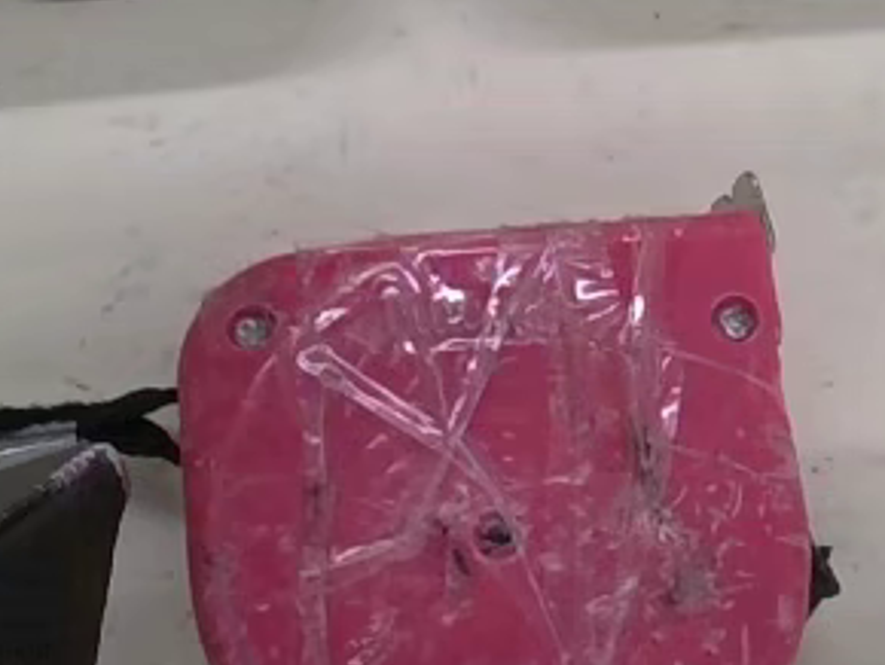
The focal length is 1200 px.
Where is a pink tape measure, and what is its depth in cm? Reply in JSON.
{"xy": [492, 477], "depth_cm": 10.1}
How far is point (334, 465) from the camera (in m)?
0.10
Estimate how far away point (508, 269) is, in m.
0.11
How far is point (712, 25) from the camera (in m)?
0.14
